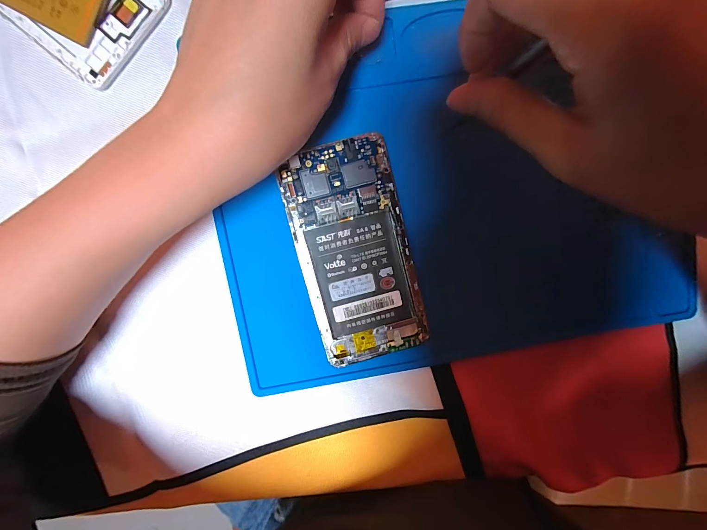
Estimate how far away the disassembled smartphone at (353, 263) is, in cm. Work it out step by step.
Opposite edges: (326, 144), (383, 355)
Real size parallel to the image plane ≈ 14.3 cm
Apparent size = √((383 − 326)² + (355 − 144)²) = 219 px
Focal length ≈ 310 px
Distance from the camera = focal length × real size ÷ apparent size = 310 × 14.3 ÷ 219 = 20.2 cm
